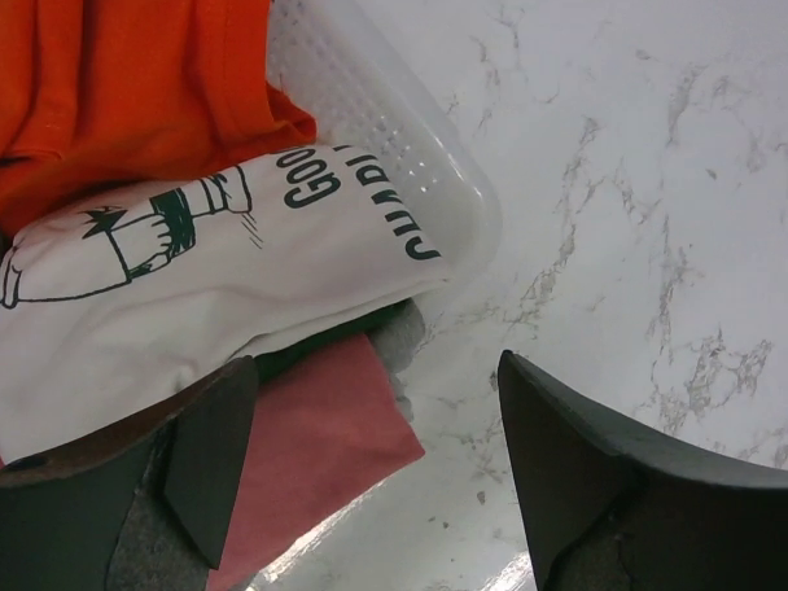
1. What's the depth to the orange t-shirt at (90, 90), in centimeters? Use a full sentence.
The estimated depth of the orange t-shirt from the camera is 22.0 cm.
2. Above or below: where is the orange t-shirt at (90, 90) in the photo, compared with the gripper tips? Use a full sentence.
In the photo, the orange t-shirt at (90, 90) is above the gripper tips.
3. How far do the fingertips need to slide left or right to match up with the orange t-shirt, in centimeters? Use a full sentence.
Seen from the wrist camera, the orange t-shirt is offset from the fingertips by 12.5 cm to the left.
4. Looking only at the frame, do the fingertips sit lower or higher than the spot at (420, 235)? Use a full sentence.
In the frame, the fingertips appear lower than the spot at (420, 235).
